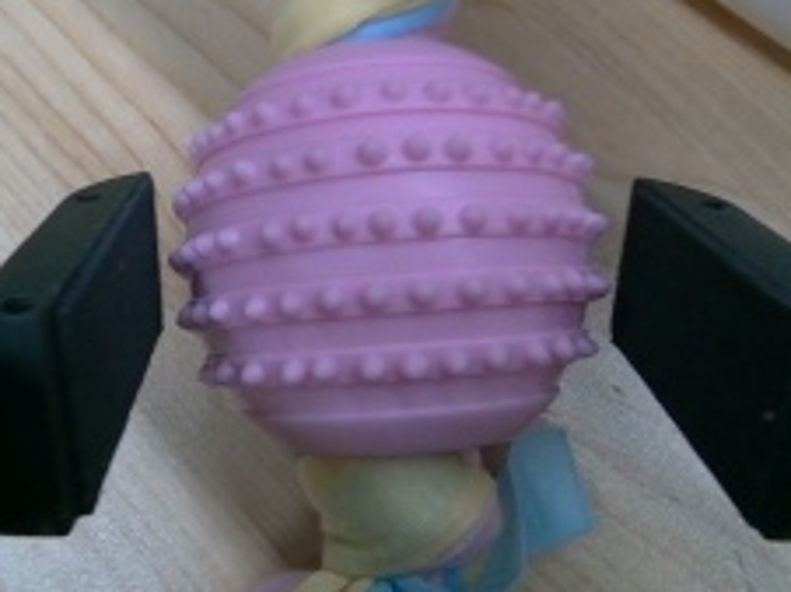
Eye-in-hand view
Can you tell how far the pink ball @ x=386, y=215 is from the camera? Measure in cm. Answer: 7
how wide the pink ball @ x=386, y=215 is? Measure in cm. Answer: 4
